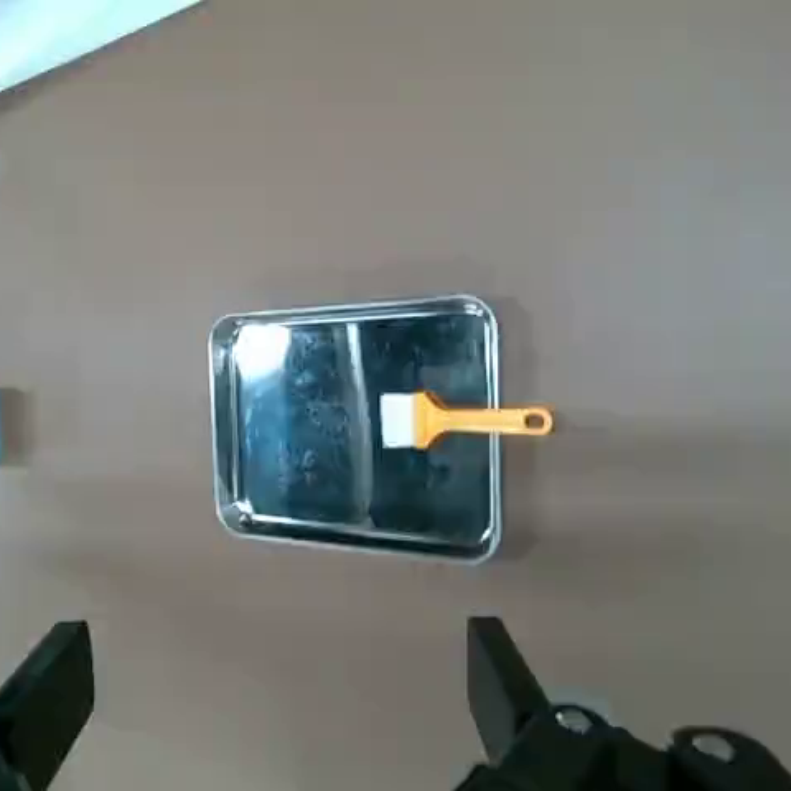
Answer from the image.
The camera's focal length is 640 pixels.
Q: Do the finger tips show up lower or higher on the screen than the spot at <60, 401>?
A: Lower.
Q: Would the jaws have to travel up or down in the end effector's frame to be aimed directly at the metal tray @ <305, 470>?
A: Down.
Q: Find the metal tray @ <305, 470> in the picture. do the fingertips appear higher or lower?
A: Lower.
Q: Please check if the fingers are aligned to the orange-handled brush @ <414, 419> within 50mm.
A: No.
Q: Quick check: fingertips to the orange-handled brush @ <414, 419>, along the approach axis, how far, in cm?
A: 35.7cm.
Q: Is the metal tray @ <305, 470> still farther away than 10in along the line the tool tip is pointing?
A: Yes.
